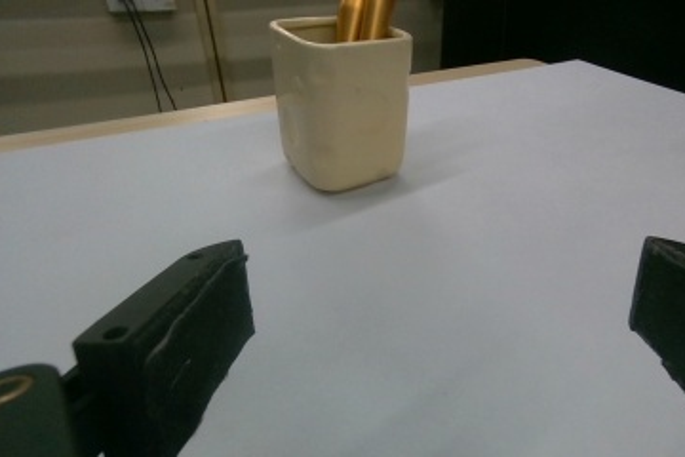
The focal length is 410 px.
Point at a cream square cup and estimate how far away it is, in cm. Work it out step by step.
Pixel: (339, 80)
Edges: (341, 42), (341, 189)
Size in pixels = 189 − 42 = 147 px
Physical size ≈ 10.2 cm
Depth = focal length × physical size ÷ size in pixels = 410 × 10.2 ÷ 147 = 28.4 cm
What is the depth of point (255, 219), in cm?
28.5
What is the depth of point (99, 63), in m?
1.165
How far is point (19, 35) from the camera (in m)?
1.042
